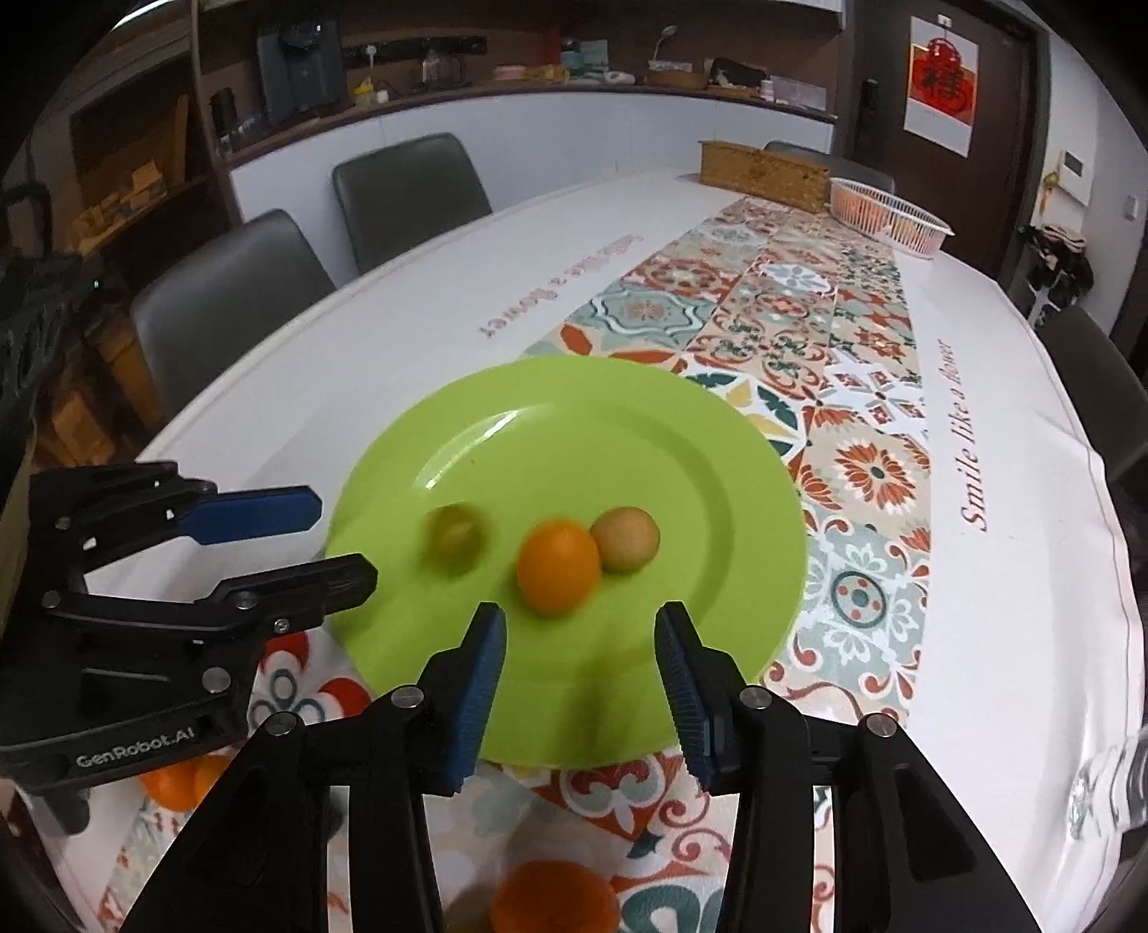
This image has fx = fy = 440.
If this photo were mirrored left-to-right, would the orange @ (x=560, y=565) appear on the left or right of the floral table runner @ (x=771, y=306)?
right

For a loop over y counting up from 0 in top-left-origin pixel coordinates, which is reached first, the orange @ (x=560, y=565) or the floral table runner @ (x=771, y=306)?
the floral table runner

If every pixel's x is replaced by image width minus x, does the orange @ (x=560, y=565) then sit to the right or left of the floral table runner @ (x=771, y=306)?
right

Applying a synthetic depth-of-field filter focused right near the lens, which would lose more detail, the orange @ (x=560, y=565) or the floral table runner @ (x=771, y=306)?
the floral table runner

If objects were handed over in order from the top of the image to the bottom, which of the orange @ (x=560, y=565) or the floral table runner @ (x=771, y=306) would be handed over last?
the orange

